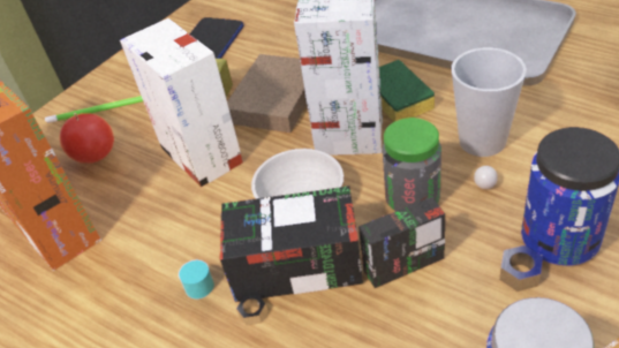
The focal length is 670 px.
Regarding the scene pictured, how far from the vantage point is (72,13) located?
5.859 ft

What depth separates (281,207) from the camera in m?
0.672

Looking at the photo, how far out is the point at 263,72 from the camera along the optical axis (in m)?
0.922

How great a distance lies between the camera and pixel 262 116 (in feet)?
2.825

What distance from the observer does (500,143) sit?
778mm

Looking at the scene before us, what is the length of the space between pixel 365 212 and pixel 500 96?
19.5 centimetres

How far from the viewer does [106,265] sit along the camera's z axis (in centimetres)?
74.2

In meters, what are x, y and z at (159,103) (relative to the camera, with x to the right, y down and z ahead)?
(-0.165, -0.078, 0.765)

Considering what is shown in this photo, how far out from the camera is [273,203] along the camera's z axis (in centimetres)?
67.8

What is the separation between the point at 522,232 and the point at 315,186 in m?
0.242

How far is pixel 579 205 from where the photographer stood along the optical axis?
0.594 meters

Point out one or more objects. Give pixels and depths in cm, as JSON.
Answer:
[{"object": "pen", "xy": [95, 108], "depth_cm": 94.0}, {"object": "box", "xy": [340, 68], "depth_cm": 73.4}, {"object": "ball", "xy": [485, 178], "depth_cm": 73.4}]

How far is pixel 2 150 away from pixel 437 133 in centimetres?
41.5

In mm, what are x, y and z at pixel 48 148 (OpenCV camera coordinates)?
(-250, -24, 672)
